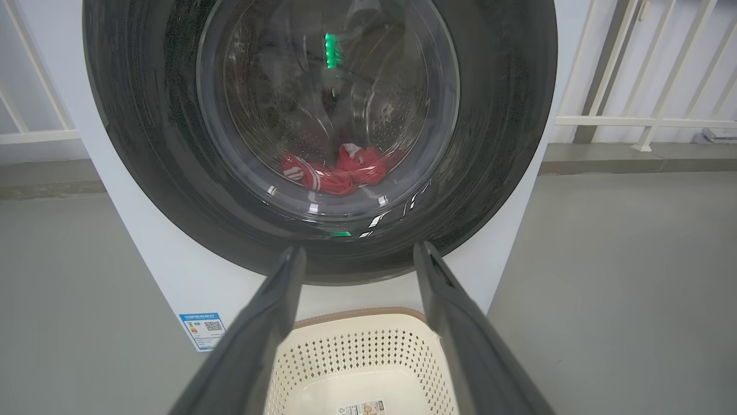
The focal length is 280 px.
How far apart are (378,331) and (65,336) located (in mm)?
630

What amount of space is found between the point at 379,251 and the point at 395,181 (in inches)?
4.09

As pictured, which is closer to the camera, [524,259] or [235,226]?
[235,226]

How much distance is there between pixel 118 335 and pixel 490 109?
77.3 centimetres

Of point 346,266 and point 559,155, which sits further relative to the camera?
point 559,155

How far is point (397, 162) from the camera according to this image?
0.43 m

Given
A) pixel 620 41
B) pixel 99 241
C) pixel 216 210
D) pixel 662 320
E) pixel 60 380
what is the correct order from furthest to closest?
pixel 620 41
pixel 99 241
pixel 662 320
pixel 60 380
pixel 216 210

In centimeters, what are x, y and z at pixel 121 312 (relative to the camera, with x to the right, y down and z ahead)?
(-52.9, 24.3, 59.6)

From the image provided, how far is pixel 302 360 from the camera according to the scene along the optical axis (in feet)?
1.60

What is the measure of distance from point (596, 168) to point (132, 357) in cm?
158.8

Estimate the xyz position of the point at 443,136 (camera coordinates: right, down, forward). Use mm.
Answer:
(101, -84, 369)

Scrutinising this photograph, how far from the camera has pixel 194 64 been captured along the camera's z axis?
0.970 feet

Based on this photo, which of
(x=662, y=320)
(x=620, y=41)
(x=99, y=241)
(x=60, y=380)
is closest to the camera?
(x=60, y=380)

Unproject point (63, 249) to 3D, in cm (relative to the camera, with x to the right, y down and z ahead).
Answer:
(-83.9, 13.5, 75.1)

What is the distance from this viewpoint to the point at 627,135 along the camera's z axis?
3.937 ft

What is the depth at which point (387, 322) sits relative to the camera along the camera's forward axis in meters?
0.48

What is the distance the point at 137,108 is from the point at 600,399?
2.608 feet

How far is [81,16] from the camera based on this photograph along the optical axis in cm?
25.2

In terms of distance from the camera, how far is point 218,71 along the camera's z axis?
1.054 ft

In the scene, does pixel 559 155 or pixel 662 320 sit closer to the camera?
pixel 662 320

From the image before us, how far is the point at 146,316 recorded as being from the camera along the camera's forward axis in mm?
591

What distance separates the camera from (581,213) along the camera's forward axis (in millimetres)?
950

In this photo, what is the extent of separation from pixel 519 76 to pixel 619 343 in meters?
0.61
